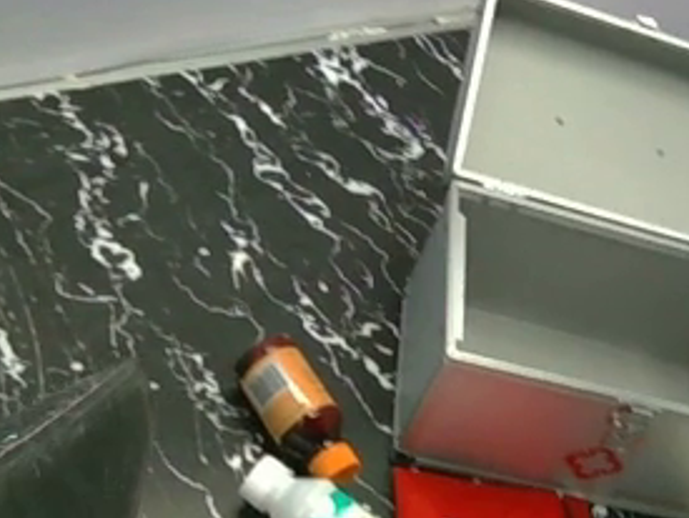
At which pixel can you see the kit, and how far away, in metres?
(434, 409), 0.601 metres

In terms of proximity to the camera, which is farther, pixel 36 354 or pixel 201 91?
pixel 201 91

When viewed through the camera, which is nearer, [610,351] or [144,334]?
[144,334]

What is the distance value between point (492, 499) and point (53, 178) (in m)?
0.391

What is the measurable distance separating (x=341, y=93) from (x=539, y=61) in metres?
0.220

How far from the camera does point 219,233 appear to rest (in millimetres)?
748

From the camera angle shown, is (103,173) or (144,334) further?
(103,173)

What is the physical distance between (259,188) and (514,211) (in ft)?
0.711

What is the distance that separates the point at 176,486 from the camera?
1.961 feet

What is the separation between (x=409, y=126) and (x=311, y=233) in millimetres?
183

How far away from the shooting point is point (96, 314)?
670 mm

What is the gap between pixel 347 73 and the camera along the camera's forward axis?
0.930 m

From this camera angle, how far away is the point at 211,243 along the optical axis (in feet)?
2.421

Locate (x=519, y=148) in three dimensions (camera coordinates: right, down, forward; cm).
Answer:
(12.9, -8.1, 71.5)

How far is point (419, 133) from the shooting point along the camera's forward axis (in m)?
0.896

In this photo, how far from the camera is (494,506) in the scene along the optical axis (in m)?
0.620

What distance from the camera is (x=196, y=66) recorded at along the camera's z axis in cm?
87.6

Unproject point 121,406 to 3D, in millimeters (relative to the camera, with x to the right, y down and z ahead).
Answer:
(-31, 21, 141)
